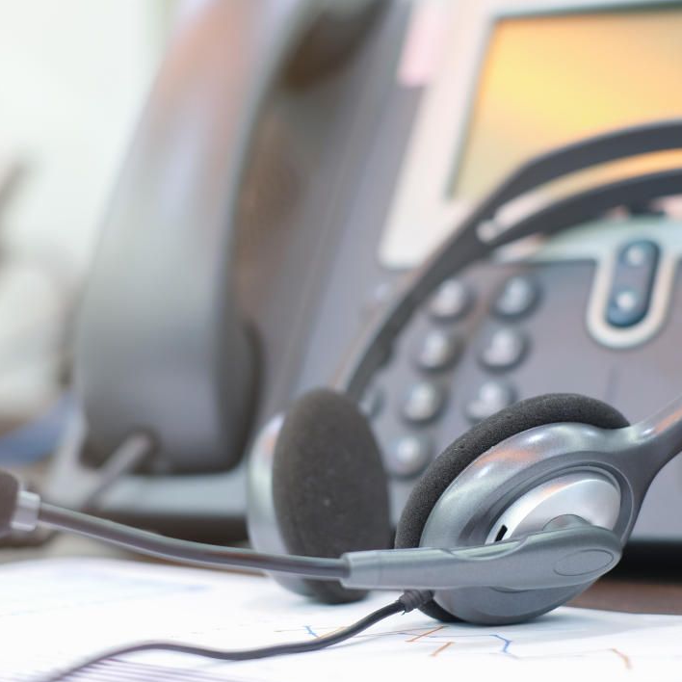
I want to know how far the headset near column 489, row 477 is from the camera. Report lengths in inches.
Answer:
around 13.0 inches
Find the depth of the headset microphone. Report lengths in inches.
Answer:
around 12.4 inches
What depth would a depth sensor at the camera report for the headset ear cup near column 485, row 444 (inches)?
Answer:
around 13.2 inches
